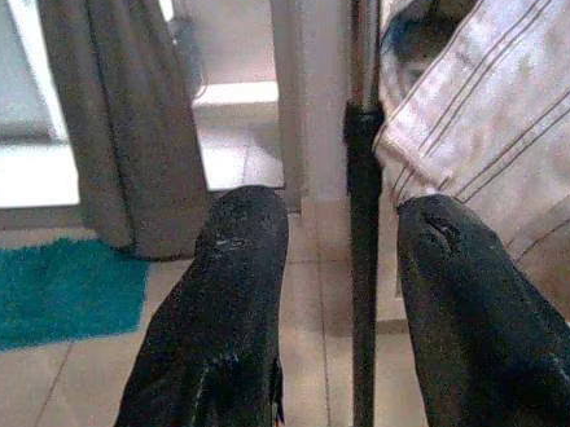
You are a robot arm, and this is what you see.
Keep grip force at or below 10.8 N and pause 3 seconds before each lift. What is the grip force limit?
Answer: The grip force limit is 10.8 N.
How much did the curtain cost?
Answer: I can't tell the curtain's price from a photo.
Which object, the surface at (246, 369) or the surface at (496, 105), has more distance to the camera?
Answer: The surface at (496, 105)
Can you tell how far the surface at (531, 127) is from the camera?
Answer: 27.7 cm
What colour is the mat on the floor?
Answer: The mat is teal.
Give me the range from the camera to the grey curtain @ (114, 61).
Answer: 100.2 cm
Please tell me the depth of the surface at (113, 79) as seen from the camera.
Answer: 102.7 cm
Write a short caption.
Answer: A gripper's two dark fingers reach toward an upright pole in a tiled room with hanging fabric.
